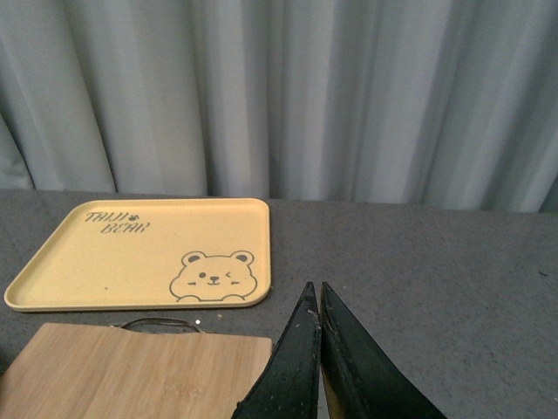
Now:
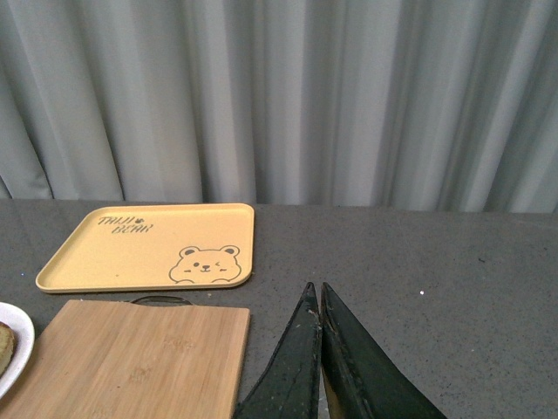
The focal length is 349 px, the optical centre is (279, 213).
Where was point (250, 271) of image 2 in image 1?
[269, 286]
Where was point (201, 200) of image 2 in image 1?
[206, 193]
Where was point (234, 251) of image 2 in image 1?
[247, 259]
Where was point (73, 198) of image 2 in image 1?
[57, 189]
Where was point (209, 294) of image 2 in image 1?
[219, 315]
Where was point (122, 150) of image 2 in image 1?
[114, 134]
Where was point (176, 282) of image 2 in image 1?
[178, 298]
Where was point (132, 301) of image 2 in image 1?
[124, 325]
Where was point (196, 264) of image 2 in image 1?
[202, 275]
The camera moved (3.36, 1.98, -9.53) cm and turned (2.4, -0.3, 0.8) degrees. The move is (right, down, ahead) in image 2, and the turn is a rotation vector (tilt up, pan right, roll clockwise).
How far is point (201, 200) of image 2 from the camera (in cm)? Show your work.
Match in image 1: (206, 193)
Lens distortion: small
Corrected for the turn = (206, 193) rotated by (-2.4, 0.3, -0.8) degrees = (208, 209)
Parallax in y = 209 - 200 = 9 px, too small to triangulate
Estimated depth ≈ 72.6 cm
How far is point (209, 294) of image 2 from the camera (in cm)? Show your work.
Match in image 1: (219, 315)
Lens distortion: small
Corrected for the turn = (219, 315) rotated by (-2.4, 0.3, -0.8) degrees = (222, 332)
Parallax in y = 332 - 294 = 38 px
Pixels from centre = 332 - 213 = 119 px
Depth = (focal length * move down - pixels from centre * move ahead) / parallax = (349 * 1.98 - 119 * (-9.53)) / 38 = (691.02 - (-1134.07)) / 38 = 1825.09 / 38 = 48.0 cm
